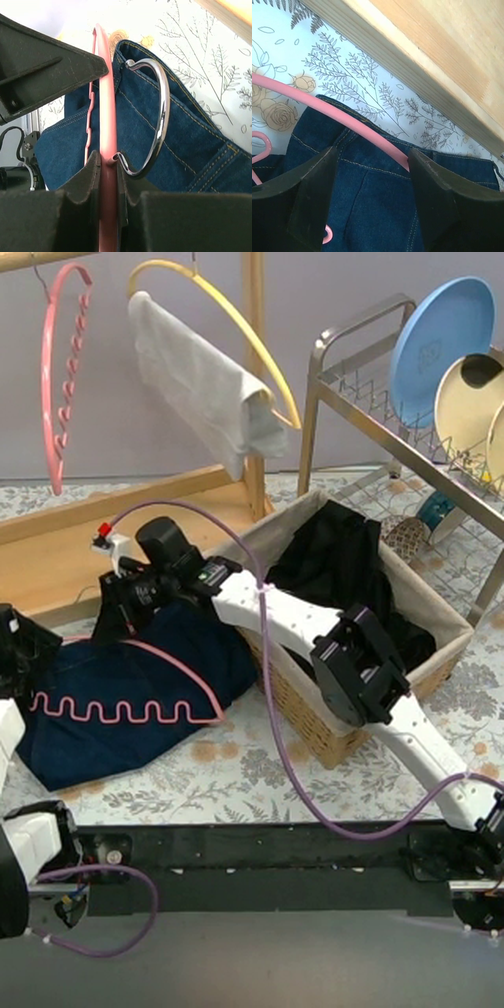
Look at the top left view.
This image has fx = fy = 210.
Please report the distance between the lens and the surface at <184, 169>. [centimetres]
18 centimetres
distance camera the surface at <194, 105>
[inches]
8 inches
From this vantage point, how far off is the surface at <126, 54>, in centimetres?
23 centimetres
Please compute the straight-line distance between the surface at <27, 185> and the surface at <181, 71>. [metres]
0.33 metres
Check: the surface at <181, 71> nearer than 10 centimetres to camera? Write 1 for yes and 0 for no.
0
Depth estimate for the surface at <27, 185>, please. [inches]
15 inches
